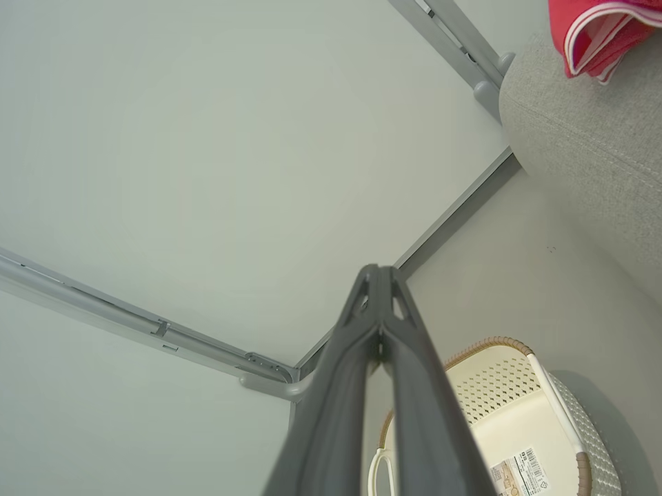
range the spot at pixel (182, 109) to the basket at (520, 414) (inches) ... 32
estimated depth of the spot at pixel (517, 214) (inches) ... 28
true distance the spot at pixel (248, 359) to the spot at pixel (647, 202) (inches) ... 42
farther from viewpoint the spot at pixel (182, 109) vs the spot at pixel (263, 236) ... spot at pixel (263, 236)
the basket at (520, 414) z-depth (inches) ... 19
